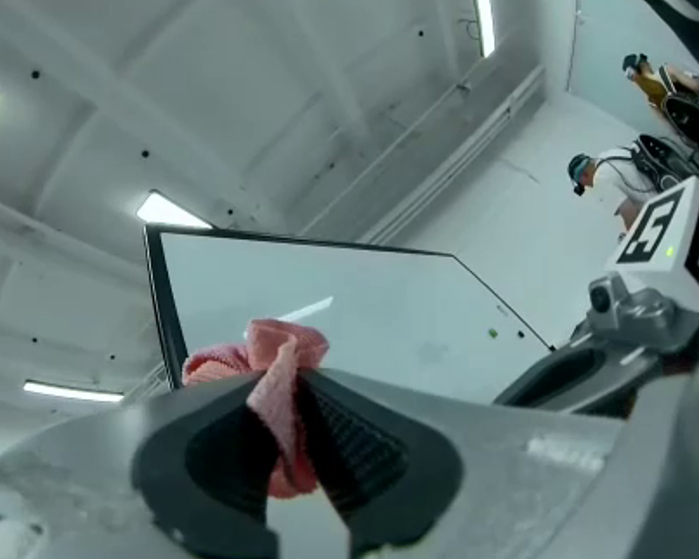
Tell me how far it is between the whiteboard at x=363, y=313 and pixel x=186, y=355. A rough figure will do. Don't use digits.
twenty-eight centimetres
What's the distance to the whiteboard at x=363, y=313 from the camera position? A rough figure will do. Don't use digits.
forty-three centimetres
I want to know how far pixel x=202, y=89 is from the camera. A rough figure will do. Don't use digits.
one hundred forty-eight centimetres
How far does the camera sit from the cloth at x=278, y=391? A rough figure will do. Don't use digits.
nine centimetres
